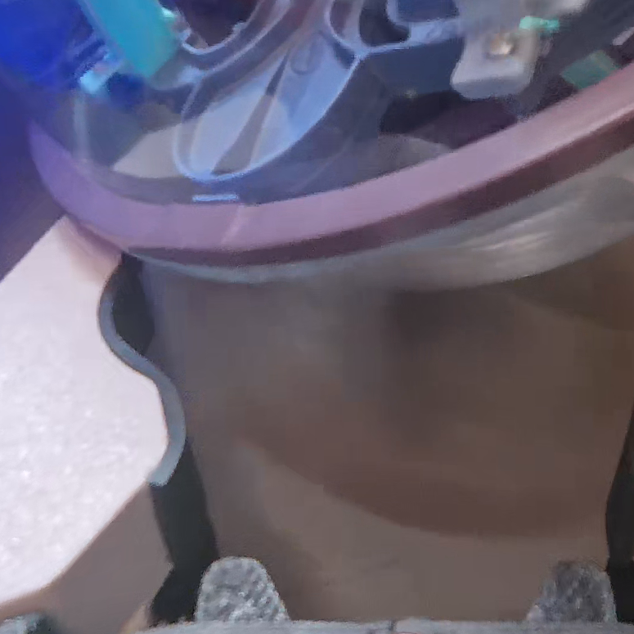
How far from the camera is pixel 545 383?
6.56 inches

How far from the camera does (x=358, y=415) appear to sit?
15.7 centimetres

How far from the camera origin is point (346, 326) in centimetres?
16.3

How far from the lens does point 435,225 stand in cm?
6.5

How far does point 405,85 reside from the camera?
0.07 meters

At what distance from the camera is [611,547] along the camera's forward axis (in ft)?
0.50
